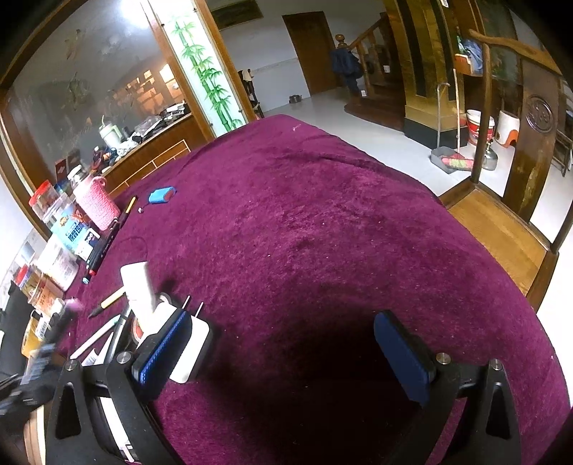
What's the z-distance of the charger at [193, 350] from the camera in cm?
13.0 centimetres

In this picture, how far from the camera is the spot at [365, 306] in cm?
13.5 centimetres

Tell me the distance between the spot at [275, 414] and the charger at [193, 350]. (in cm)
7.0 centimetres

Which one is closer to the lens, the spot at [313, 280] or the spot at [275, 414], in this image?
The spot at [275, 414]

From where this photo was taken, how far away is the spot at [212, 313] in cm?
17.4 centimetres

For this photo, is the spot at [343, 122] or the spot at [280, 127] closer to the camera?
The spot at [280, 127]

What's the straight distance from the spot at [343, 122] over to the spot at [313, 280] in cm?
277.3 centimetres

The spot at [444, 310] is how far from the camera in cm?
10.9 centimetres

